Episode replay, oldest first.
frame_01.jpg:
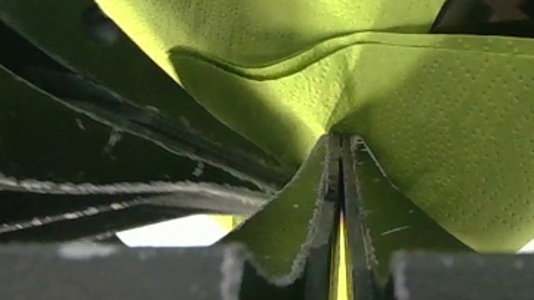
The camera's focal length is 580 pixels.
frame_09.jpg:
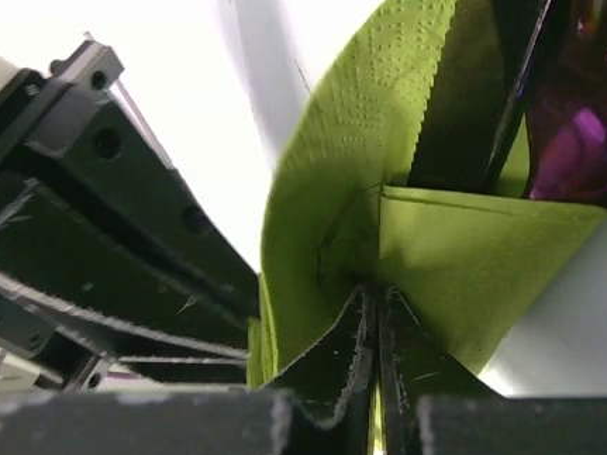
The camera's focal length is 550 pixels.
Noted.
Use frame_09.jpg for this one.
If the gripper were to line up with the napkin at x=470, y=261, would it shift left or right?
right
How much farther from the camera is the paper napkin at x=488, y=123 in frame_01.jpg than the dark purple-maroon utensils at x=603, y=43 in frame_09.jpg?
5.0 cm
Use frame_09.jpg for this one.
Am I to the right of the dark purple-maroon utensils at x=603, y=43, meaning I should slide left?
no
